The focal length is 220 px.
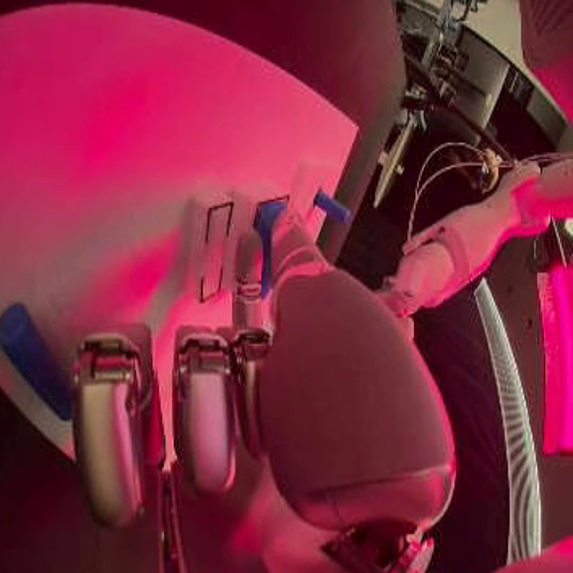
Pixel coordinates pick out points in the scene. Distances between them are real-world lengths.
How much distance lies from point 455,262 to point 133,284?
45.9 centimetres

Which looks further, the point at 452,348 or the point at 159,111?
the point at 452,348

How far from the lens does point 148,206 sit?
0.084 metres

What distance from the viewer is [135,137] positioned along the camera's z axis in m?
0.065

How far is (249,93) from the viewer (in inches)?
3.99

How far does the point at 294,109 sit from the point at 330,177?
0.465ft

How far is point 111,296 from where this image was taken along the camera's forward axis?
0.083 metres

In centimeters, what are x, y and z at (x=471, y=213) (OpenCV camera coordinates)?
(36.9, -12.3, 34.1)

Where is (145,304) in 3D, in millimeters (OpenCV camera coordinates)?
(-77, 7, 105)

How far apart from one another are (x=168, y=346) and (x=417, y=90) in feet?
2.589

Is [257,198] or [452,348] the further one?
[452,348]

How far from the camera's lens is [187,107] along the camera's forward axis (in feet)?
0.254

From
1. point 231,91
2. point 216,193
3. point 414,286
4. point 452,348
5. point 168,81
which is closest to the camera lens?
point 168,81

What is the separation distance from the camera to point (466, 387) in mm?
1475

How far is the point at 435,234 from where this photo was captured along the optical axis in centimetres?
36.3

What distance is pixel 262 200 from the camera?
137mm

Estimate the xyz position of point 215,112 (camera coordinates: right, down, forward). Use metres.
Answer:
(-0.034, -0.067, 0.091)

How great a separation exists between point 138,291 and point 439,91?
0.762 m

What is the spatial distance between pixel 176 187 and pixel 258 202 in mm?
54

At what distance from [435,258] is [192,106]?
0.394m

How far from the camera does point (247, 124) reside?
0.369ft

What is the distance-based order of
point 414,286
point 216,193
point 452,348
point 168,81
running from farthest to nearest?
point 452,348
point 414,286
point 216,193
point 168,81

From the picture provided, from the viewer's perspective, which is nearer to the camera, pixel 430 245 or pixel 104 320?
pixel 104 320
